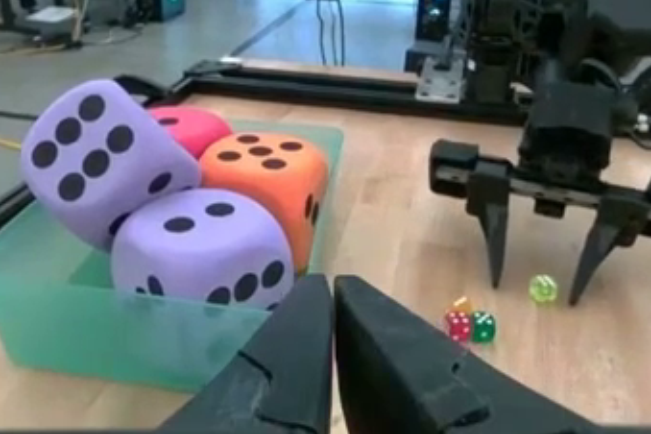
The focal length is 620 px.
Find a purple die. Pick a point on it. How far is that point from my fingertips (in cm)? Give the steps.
Where the fingertips would meet: pixel (329, 295), depth ~ 11.0 cm
Purple die: pixel (102, 160), depth ~ 34.9 cm
Forward = object depth - fingertip depth = 34.9 - 11.0 = 23.9 cm
Right of the fingertips ~ -10.5 cm
Down from the fingertips ~ -3.4 cm
Total distance = sqrt(forward**2 + right**2 + down**2) = sqrt(23.9**2 + (-10.5)**2 + (-3.4)**2) = 26.3 cm
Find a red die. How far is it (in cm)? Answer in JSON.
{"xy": [196, 125], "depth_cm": 47.1}
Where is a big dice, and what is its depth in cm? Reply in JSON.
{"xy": [264, 164], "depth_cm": 41.7}
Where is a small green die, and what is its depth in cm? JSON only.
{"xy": [482, 321], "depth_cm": 38.7}
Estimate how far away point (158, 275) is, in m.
0.317
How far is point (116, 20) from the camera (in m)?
4.441
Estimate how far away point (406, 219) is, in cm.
52.1
